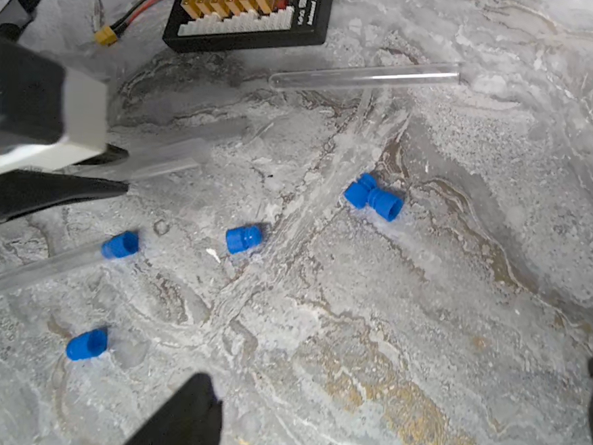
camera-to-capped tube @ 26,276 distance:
41 cm
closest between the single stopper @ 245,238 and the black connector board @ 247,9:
the single stopper
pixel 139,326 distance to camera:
36 cm
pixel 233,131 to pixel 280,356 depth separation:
7 cm
